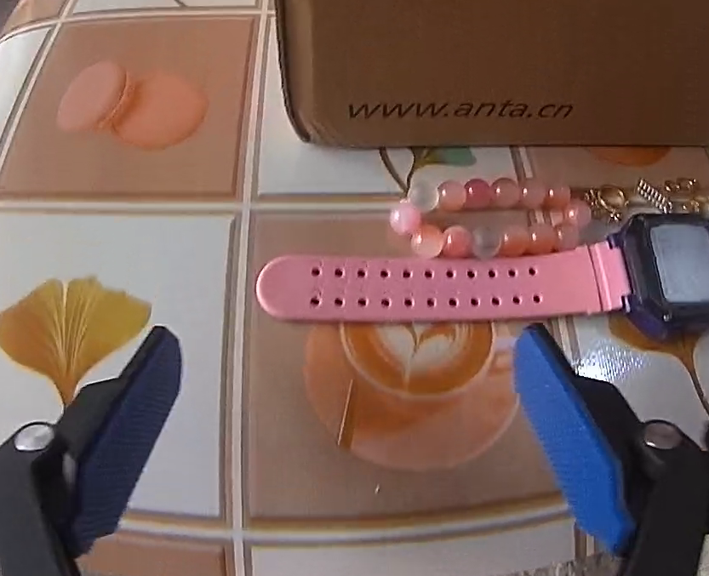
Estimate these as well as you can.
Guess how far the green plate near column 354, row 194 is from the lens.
The camera can't see the green plate from here.

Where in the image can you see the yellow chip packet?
I don't see a yellow chip packet.

70 mm: is the pink-strapped watch near column 516, row 284 farther than that from the camera? Answer yes or no.
yes

